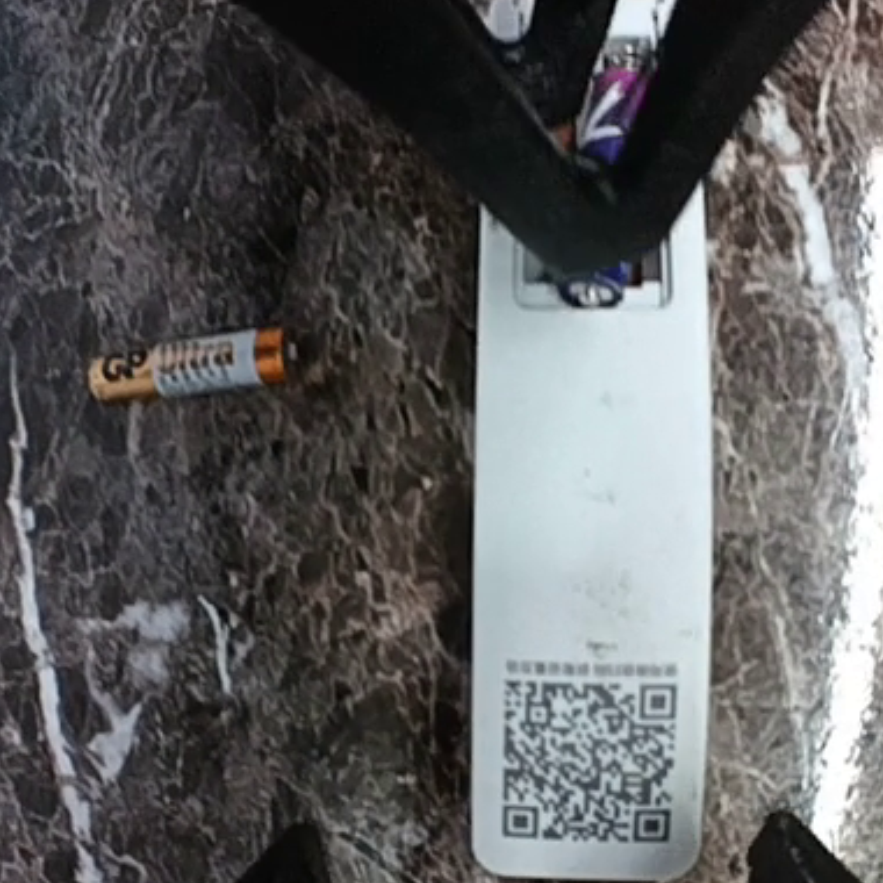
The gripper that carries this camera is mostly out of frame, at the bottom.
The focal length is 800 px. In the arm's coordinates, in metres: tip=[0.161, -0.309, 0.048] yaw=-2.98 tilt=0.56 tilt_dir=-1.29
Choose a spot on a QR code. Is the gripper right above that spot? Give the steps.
QR code: at (586, 747)
Spot straight below the gripper: (551, 815)
Offset right in the image ≈ 0.006 m
Offset up in the image ≈ 0.010 m
Image right, in the arm's axes = (cos(yaw), sin(yaw)) = (cos(-2.98), sin(-2.98)) = (-0.987, -0.161)
Image up, in the arm's axes = (-sin(yaw), cos(yaw)) = (0.161, -0.987)
Move = offset right * image right + offset up * image up = 0.006 * (-0.987, -0.161) + 0.010 * (0.161, -0.987) = (-0.004, -0.011) m
New position = tip + move = (0.161, -0.309) + (-0.004, -0.011) = (0.157, -0.320) m
Distance to move = sqrt((-0.004)^2 + (-0.011)^2) = 0.012 m
Lined up (within 0.02 m)? 0.012 < 0.02, so yes
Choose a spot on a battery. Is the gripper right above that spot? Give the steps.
Battery: at (247, 359)
Spot straight below the gripper: (551, 815)
Offset right in the image ≈ -0.053 m
Offset up in the image ≈ 0.073 m
Image right, in the arm's axes = (cos(yaw), sin(yaw)) = (cos(-2.98), sin(-2.98)) = (-0.987, -0.161)
Image up, in the arm's axes = (-sin(yaw), cos(yaw)) = (0.161, -0.987)
Move = offset right * image right + offset up * image up = -0.053 * (-0.987, -0.161) + 0.073 * (0.161, -0.987) = (0.064, -0.064) m
New position = tip + move = (0.161, -0.309) + (0.064, -0.064) = (0.225, -0.373) m
Distance to move = sqrt(0.064^2 + (-0.064)^2) = 0.091 m
Lined up (within 0.02 m)? 0.091 >= 0.02, so no
